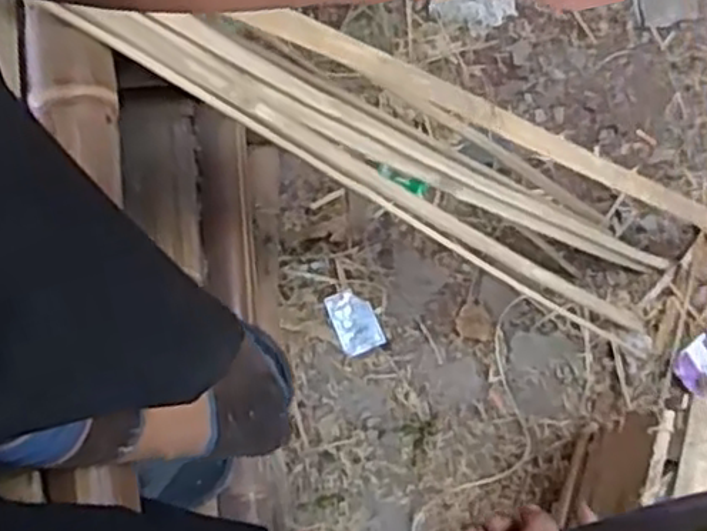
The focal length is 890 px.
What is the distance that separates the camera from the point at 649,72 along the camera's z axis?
1325mm

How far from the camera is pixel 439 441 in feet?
3.990

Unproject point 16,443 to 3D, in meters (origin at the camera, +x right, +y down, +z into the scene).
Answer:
(-0.173, 0.092, 0.478)

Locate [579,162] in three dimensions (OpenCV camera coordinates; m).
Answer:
(0.234, -0.106, 0.896)

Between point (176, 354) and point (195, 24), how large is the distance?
0.365m

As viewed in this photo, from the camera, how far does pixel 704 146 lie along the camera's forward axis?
4.188 feet

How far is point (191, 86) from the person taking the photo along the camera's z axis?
0.682 meters

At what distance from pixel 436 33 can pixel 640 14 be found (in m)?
0.316

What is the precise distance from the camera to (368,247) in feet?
4.183

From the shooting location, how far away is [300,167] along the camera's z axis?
129.3 centimetres

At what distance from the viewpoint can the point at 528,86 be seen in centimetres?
132.0

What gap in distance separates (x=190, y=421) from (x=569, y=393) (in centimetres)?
79.3

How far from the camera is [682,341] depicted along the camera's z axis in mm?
1208

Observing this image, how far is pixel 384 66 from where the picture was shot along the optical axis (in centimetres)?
75.5

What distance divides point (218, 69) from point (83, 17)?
0.114 meters

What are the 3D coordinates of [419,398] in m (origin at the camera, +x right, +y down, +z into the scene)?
(0.096, 0.185, 1.231)
